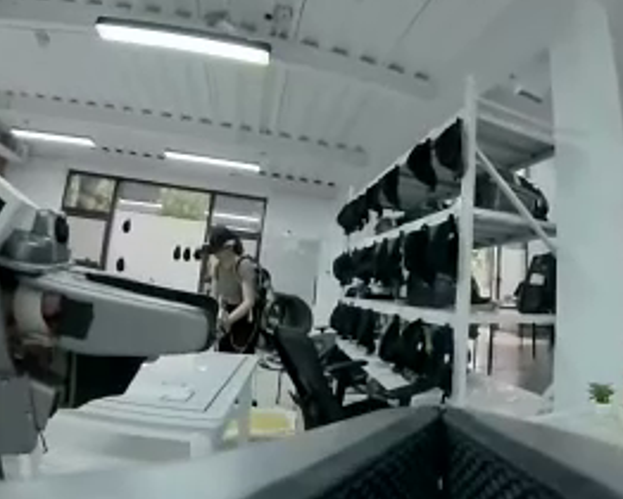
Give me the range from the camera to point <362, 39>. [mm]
About 2424 mm from the camera.
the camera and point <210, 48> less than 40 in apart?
no
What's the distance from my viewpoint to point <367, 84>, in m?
2.689 m or so.
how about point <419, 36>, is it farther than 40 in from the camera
yes
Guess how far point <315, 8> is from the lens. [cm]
Approximately 219.3 cm.
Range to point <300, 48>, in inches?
102.3 in.
